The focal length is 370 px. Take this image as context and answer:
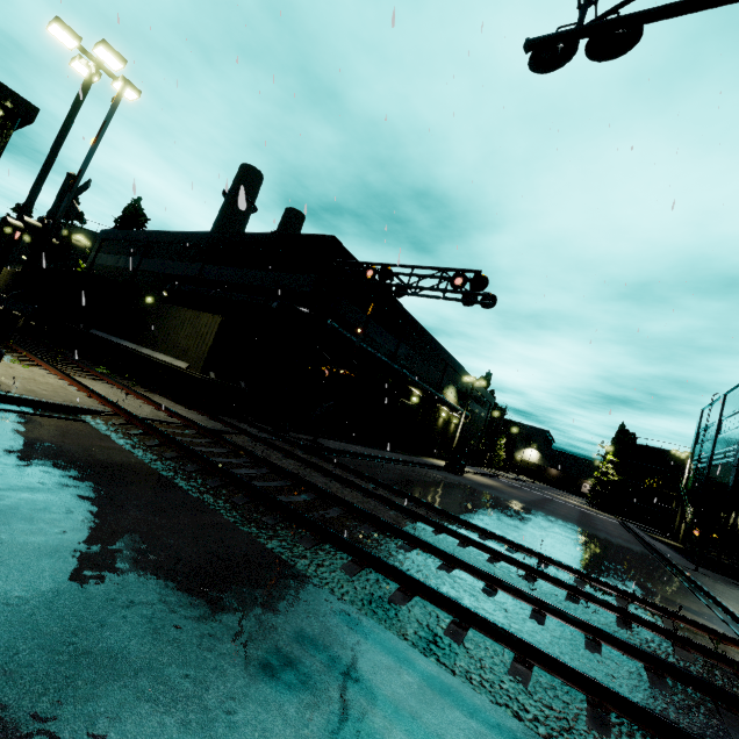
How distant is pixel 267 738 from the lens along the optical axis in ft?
8.68

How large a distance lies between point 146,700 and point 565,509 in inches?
1612

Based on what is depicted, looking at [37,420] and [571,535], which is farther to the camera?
[571,535]

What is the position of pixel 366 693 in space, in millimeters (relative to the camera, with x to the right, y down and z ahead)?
(-26, 2960, 3399)

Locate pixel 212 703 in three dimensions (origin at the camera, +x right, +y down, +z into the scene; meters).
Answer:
(-1.17, 2.49, 2.77)

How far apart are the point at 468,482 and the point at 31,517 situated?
2829 centimetres

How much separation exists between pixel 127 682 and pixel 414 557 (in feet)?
17.0

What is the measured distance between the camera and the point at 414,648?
14.0ft

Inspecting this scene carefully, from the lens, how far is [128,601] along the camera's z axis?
11.6ft

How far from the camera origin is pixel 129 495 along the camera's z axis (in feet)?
19.2

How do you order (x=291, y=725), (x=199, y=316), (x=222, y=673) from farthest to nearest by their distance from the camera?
(x=199, y=316) → (x=222, y=673) → (x=291, y=725)

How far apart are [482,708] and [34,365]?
16.5 metres

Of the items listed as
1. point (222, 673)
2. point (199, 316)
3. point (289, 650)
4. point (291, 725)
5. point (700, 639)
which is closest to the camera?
point (291, 725)

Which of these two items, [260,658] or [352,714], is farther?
[260,658]

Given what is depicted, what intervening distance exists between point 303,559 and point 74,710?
3.29m

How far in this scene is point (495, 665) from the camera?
4.32 meters

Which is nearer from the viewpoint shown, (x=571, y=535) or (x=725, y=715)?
(x=725, y=715)

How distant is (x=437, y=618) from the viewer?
4.91m

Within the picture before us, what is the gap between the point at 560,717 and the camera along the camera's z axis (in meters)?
3.80

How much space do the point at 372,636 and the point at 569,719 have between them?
84.2 inches

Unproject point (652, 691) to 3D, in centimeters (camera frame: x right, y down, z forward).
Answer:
(372, 425, 489)

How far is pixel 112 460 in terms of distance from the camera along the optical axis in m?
7.12

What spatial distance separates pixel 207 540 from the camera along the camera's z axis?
524cm
